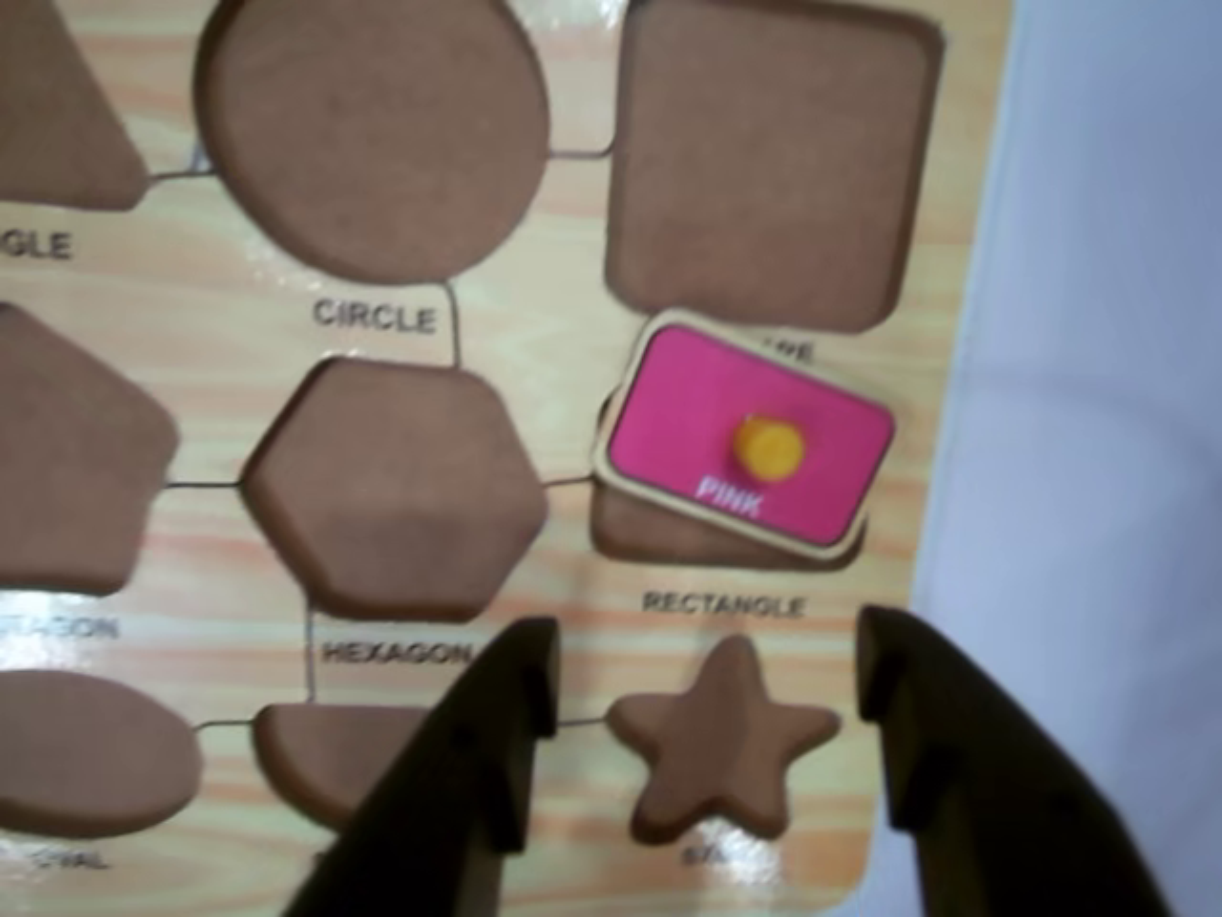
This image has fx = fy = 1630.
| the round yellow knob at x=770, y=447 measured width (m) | 0.017 |
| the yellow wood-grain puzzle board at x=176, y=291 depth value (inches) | 14.2 |
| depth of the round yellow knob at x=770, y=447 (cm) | 36.6 |
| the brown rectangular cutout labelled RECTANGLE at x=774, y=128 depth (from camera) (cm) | 35.9 |
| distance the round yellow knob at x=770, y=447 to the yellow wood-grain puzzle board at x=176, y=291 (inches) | 5.3 |
